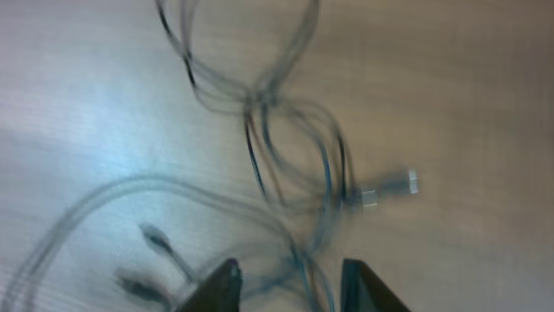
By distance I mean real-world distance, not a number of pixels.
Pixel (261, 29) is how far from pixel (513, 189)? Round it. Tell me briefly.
Roughly 11 in.
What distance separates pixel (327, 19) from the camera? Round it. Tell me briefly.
Looks like 14 in.
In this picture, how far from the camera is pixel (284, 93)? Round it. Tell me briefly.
Around 14 in.
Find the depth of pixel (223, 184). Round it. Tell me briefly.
Approximately 13 in.
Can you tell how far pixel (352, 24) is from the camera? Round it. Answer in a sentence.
It's 14 in away.
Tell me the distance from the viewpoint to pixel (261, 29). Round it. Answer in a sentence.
The camera is 15 in from pixel (261, 29).
